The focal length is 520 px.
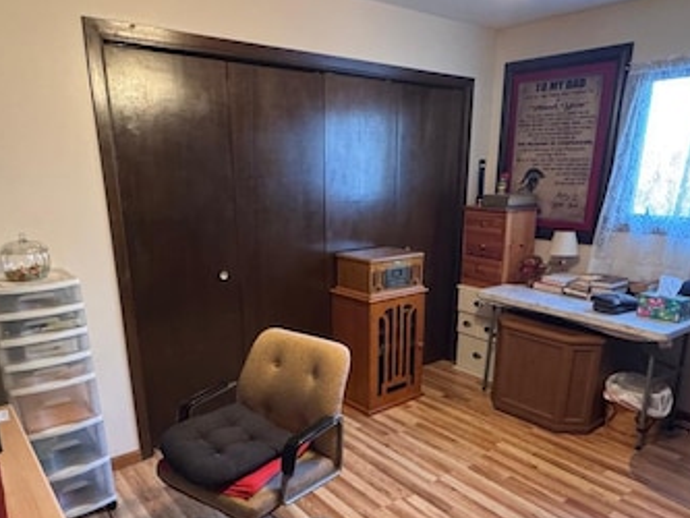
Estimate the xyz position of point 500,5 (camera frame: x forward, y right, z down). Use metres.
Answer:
(3.31, 0.91, -1.43)

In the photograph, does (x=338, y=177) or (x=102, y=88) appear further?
(x=338, y=177)

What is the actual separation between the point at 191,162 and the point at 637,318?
8.09ft

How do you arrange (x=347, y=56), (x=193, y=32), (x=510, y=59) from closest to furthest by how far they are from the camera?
(x=193, y=32) < (x=347, y=56) < (x=510, y=59)

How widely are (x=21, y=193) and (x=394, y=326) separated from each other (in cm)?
207

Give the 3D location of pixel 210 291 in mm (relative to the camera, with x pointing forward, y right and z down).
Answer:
(2843, -731, 201)

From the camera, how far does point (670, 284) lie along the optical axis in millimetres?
2934

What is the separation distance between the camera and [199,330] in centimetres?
282

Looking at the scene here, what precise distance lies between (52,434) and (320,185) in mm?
1951

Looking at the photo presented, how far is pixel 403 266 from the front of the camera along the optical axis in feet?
10.8

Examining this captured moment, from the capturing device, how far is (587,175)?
3446 millimetres

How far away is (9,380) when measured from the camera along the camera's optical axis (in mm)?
1999

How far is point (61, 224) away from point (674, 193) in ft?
10.5

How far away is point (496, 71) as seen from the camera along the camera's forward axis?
3.97 m

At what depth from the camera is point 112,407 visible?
8.30 ft

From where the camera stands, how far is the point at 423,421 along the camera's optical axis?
311 centimetres

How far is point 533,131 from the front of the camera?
148 inches

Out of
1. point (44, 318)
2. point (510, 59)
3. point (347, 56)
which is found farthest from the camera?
point (510, 59)

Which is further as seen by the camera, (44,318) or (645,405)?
(645,405)

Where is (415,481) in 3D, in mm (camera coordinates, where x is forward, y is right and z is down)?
(2454, 358, 1134)

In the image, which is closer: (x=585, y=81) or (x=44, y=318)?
(x=44, y=318)

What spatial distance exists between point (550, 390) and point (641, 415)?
19.2 inches

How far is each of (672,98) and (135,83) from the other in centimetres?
282
